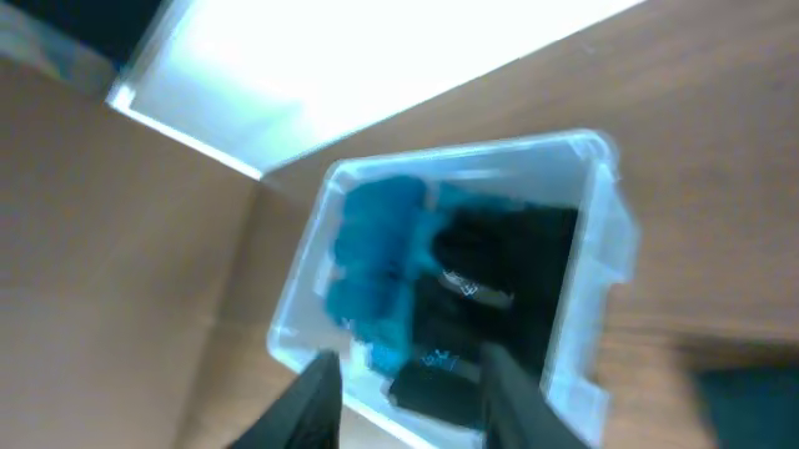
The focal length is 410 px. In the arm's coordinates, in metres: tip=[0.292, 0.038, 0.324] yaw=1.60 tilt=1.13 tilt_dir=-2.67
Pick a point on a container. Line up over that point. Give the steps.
Container: at (551, 168)
Where the gripper would land: (693, 434)
Offset right in the picture: about -0.029 m
Offset up in the picture: about 0.212 m
Picture right, in the arm's axes = (cos(yaw), sin(yaw)) = (cos(1.60), sin(1.60)) = (-0.029, 1.000)
Picture up, in the arm's axes = (-sin(yaw), cos(yaw)) = (-1.000, -0.029)
Move = offset right * picture right + offset up * picture up = -0.029 * (-0.029, 1.000) + 0.212 * (-1.000, -0.029) = (-0.211, -0.035) m
Target = tip + move = (0.292, 0.038) + (-0.211, -0.035) = (0.081, 0.003) m
Length of the move = sqrt((-0.211)^2 + (-0.035)^2) = 0.214 m
Lined up before moving (within 0.02 m)? 0.214 >= 0.02, so no
